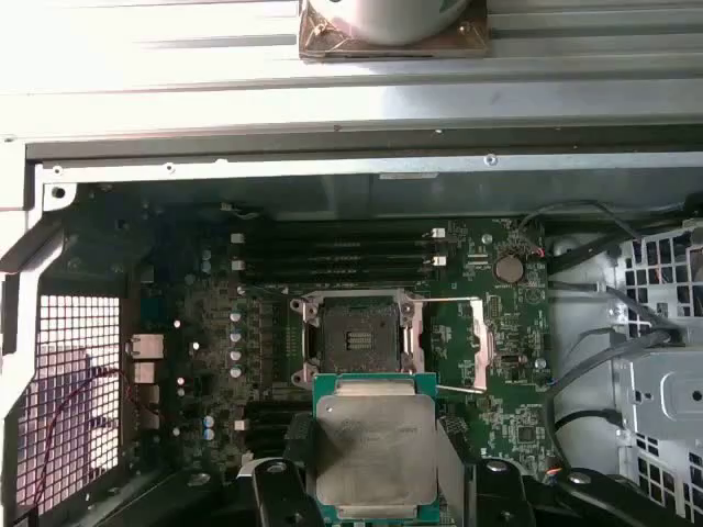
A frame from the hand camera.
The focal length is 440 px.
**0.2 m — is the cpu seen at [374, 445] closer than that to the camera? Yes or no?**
yes

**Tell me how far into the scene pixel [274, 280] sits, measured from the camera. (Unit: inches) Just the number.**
13.0

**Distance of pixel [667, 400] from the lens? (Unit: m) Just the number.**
0.239

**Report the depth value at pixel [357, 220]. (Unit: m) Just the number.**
0.333

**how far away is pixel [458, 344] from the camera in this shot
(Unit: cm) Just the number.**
32.5

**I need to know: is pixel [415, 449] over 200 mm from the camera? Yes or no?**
no

